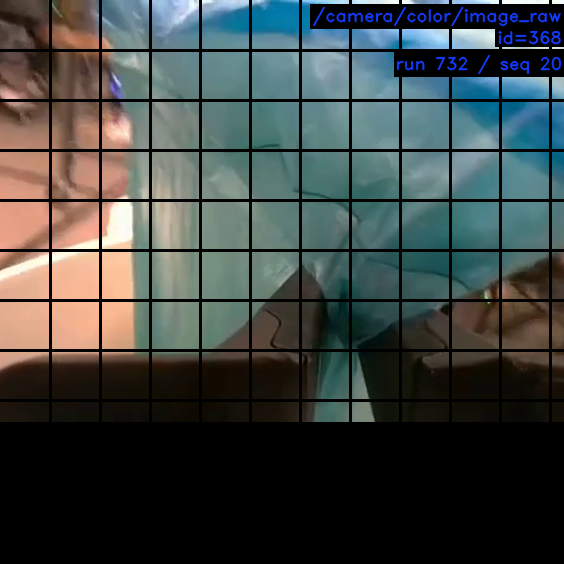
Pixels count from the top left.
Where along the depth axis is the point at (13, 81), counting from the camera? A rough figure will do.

12 feet

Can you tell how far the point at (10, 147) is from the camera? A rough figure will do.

10 feet

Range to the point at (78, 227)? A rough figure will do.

7 feet

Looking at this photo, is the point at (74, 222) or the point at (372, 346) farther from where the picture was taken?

the point at (74, 222)

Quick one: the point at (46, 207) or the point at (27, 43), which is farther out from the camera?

the point at (27, 43)

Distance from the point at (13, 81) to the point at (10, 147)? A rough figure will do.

3 feet

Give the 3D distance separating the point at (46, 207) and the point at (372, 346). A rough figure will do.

9 feet

